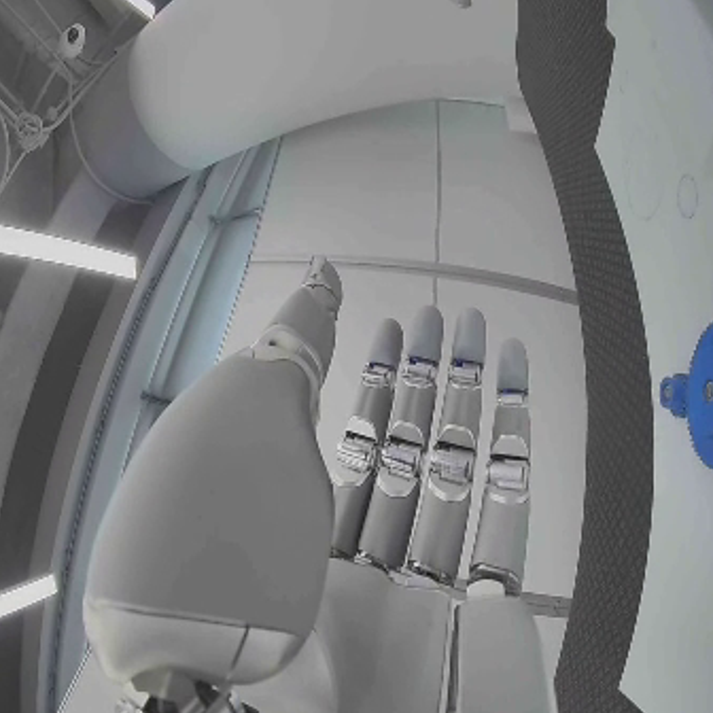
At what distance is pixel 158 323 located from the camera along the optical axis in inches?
65.89

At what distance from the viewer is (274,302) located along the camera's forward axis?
119.1 cm

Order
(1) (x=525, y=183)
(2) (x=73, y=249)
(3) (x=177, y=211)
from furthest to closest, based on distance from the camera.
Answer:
(3) (x=177, y=211)
(1) (x=525, y=183)
(2) (x=73, y=249)

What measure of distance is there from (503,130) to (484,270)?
2.721ft

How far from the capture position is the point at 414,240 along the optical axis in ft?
3.969

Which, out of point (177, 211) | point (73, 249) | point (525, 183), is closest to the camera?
point (73, 249)

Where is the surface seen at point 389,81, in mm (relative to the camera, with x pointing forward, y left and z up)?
(1008, -172, 898)

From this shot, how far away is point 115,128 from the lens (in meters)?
1.068

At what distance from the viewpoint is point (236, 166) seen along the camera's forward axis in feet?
7.778

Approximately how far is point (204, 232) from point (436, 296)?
6.357 feet

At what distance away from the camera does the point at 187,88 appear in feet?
3.246

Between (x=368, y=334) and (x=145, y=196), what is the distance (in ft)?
6.165

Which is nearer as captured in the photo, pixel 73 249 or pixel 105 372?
pixel 73 249

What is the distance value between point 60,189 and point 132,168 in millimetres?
557

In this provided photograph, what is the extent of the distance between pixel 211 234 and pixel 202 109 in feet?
3.581

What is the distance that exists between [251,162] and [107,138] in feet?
4.516

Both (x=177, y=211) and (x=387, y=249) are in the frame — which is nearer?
(x=387, y=249)

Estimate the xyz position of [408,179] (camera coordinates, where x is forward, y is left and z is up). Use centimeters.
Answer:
(133.2, -27.2, 69.1)

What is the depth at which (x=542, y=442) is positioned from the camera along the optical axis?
895 millimetres

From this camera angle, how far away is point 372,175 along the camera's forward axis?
4.521 feet

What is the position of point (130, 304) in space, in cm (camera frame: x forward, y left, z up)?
(143.7, 140.2, 30.1)

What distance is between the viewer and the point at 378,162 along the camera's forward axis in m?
1.399
